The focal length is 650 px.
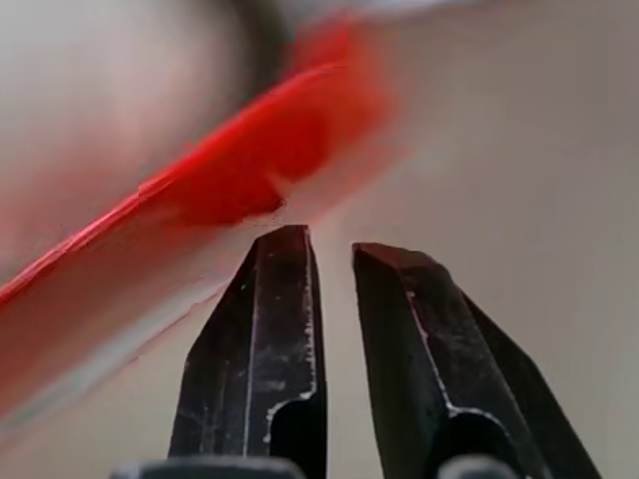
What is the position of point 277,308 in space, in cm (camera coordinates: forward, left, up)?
(7.5, 0.5, -0.8)

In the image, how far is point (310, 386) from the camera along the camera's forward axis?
65mm

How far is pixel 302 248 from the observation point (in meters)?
0.088

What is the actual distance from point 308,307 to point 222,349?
1.1 centimetres

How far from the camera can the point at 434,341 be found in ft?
0.240

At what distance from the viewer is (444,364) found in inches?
2.78

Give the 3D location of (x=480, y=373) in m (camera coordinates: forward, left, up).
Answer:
(0.071, -0.017, -0.014)

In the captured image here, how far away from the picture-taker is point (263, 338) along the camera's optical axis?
0.231 ft

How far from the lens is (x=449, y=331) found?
0.075 m

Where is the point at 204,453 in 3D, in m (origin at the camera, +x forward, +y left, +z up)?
(0.063, 0.011, -0.021)

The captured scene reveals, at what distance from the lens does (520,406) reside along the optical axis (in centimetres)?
6.9

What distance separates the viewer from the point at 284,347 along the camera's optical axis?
6.9 centimetres

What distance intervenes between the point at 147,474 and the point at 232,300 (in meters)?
0.026

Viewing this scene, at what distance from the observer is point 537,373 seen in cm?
7.3
